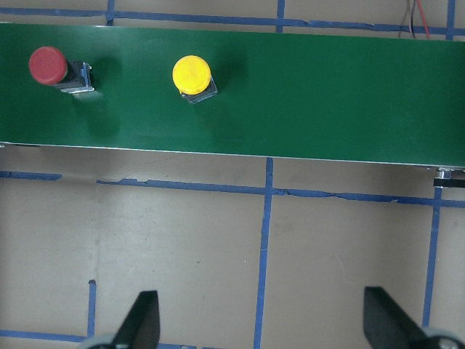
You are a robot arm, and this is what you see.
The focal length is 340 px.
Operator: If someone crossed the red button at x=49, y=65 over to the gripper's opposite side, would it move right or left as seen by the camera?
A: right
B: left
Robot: A
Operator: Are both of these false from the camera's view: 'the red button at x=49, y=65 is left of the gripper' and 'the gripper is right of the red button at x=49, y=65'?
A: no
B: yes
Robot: A
